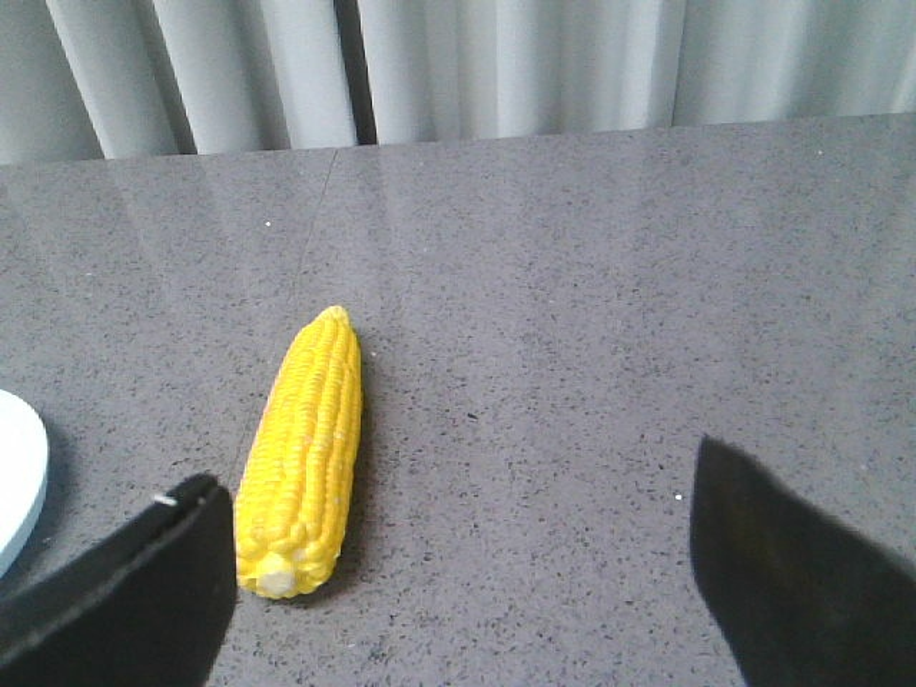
corn (x, y) - (304, 451)
